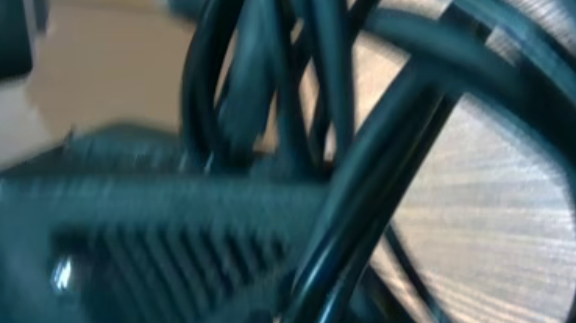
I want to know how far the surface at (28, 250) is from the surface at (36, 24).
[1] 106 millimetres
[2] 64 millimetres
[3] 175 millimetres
2
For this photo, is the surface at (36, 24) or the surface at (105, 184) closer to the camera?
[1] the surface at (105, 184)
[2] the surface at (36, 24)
1
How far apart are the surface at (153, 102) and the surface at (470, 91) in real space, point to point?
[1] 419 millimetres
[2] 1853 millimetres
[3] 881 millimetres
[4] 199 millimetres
3
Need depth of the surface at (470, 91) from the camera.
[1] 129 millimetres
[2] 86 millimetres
2
